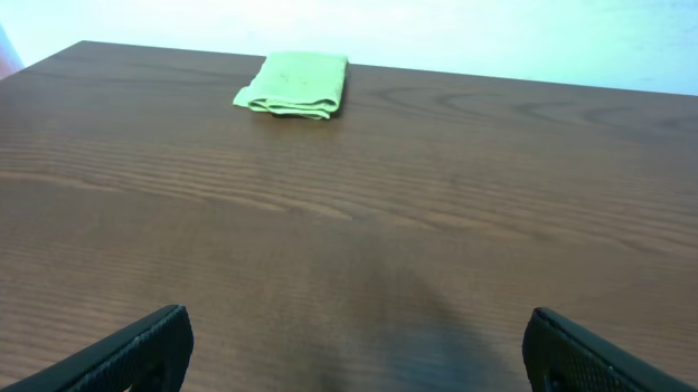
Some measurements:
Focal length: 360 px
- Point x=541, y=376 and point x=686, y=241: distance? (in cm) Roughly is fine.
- 35 cm
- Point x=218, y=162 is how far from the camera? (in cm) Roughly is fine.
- 38 cm
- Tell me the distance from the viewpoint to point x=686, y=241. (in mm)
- 318 mm
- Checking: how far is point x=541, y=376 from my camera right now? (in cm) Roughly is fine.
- 9 cm
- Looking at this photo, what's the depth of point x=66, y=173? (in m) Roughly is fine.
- 0.36 m
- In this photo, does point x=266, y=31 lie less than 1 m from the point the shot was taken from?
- yes
